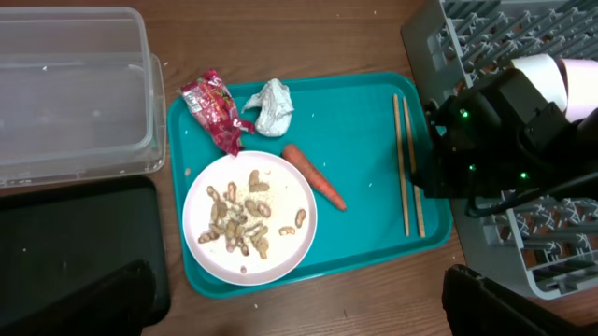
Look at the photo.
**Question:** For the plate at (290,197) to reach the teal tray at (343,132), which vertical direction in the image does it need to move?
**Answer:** Up

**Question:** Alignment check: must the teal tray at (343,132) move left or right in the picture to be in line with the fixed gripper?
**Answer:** Left

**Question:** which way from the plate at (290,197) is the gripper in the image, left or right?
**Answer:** Right

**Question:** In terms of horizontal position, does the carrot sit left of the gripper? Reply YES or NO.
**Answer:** YES

